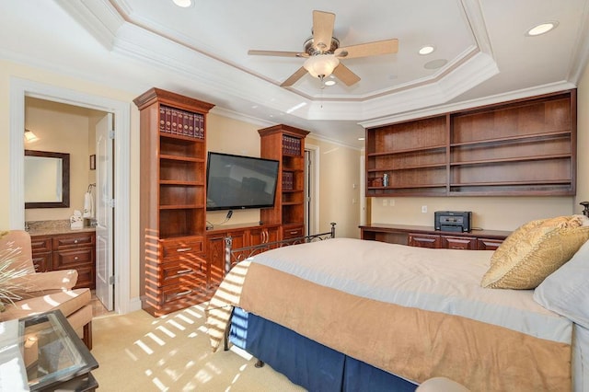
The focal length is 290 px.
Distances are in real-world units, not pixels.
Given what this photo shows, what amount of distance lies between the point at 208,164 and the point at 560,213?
437 cm

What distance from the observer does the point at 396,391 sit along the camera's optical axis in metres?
1.38

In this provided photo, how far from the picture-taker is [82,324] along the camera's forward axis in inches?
85.9

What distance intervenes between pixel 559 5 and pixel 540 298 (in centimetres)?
204

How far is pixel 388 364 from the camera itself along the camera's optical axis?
4.36 ft

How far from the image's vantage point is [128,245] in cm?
319

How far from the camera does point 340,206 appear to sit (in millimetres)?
6379

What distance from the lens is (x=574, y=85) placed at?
320cm

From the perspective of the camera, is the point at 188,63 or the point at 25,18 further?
the point at 188,63

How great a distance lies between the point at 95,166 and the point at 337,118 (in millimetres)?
3715

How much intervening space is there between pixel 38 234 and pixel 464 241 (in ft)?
17.5

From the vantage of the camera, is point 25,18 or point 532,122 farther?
point 532,122

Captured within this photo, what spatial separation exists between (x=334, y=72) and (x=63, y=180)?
13.5 feet

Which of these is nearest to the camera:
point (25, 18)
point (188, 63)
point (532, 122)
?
point (25, 18)

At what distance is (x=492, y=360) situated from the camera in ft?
3.66

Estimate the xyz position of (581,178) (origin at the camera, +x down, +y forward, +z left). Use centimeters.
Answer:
(-18, 296, -297)

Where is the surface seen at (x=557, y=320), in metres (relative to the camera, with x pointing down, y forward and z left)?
(0.48, 1.09, -1.00)

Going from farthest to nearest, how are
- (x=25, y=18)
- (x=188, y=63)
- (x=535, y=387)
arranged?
(x=188, y=63) > (x=25, y=18) > (x=535, y=387)

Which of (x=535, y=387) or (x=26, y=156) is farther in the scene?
(x=26, y=156)

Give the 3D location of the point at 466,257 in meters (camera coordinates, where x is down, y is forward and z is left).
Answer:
(0.47, 2.21, -1.33)

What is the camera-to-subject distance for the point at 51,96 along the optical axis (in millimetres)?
2711

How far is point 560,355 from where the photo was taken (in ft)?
3.39

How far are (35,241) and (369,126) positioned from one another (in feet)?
16.2
